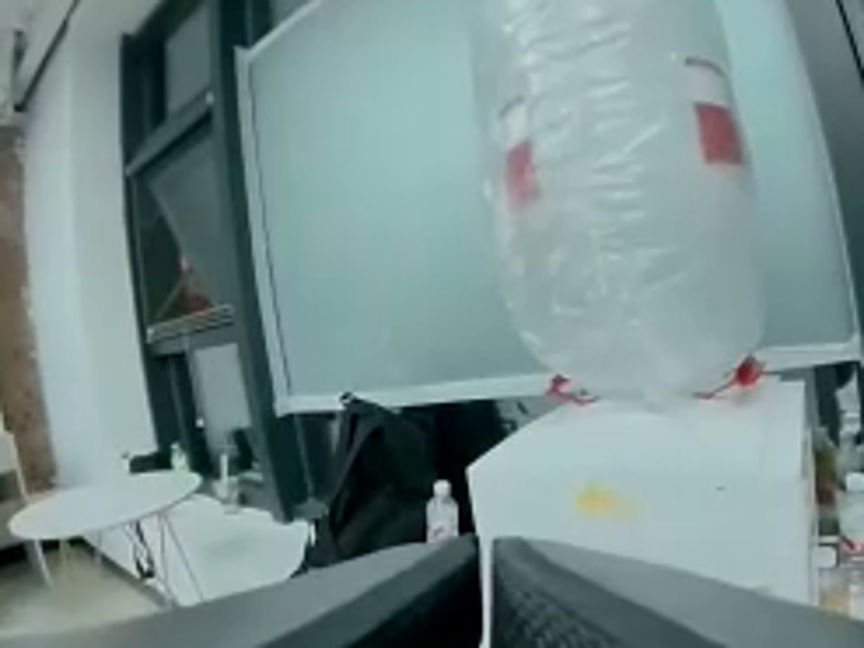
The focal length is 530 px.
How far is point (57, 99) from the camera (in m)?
2.363
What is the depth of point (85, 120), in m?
2.300
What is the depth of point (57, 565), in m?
2.335
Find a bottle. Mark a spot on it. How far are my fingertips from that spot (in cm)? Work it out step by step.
Where the fingertips would meet: at (451, 524), depth ≈ 10.7 cm
Bottle: at (613, 162), depth ≈ 46.5 cm
Forward = object depth - fingertip depth = 46.5 - 10.7 = 35.8 cm
Right of the fingertips ≈ 12.4 cm
Down from the fingertips ≈ -15.4 cm
Straight-line distance = √(forward² + right² + down²) = √(35.8² + 12.4² + (-15.4)²) = 40.9 cm
